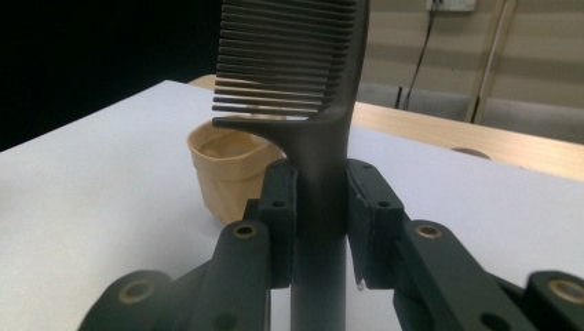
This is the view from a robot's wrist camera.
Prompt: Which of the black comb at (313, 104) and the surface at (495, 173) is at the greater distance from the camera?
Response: The surface at (495, 173)

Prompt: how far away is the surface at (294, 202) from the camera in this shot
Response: 7.7 cm

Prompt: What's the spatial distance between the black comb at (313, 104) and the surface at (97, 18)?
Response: 106.8 cm

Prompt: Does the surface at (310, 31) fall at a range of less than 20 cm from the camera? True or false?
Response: True

